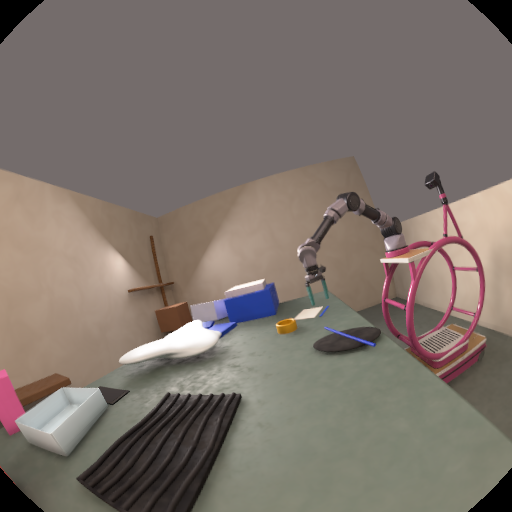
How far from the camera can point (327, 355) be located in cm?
67.3

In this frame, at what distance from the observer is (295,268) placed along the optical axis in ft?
10.664

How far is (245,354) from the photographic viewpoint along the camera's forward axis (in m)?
0.912

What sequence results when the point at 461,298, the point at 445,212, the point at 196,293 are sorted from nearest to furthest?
the point at 445,212, the point at 461,298, the point at 196,293

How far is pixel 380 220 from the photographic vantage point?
3.419ft

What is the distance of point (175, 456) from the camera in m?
0.266

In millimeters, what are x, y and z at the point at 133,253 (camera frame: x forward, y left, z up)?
(2797, 1963, 40)

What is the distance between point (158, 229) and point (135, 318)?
1909mm

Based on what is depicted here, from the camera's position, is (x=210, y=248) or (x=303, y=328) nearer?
(x=303, y=328)

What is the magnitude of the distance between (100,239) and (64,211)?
2.218 feet

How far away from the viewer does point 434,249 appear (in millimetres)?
821

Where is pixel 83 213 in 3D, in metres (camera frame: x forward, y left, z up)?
(1.887, 2.251, 0.555)

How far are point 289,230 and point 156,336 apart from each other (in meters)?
2.802

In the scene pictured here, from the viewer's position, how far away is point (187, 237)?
3.582 meters

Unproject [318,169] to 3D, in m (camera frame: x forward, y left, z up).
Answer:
(3.219, -1.113, 1.540)

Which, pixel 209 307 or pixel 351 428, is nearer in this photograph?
pixel 351 428

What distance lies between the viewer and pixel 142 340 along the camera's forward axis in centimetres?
242.6

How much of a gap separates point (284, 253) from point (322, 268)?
241.6 cm

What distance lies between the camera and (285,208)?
10.830 ft

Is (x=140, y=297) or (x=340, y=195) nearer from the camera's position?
(x=340, y=195)

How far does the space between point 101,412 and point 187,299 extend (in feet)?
10.580

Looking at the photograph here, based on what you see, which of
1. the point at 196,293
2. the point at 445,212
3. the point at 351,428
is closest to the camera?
the point at 351,428

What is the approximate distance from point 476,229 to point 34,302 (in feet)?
13.500
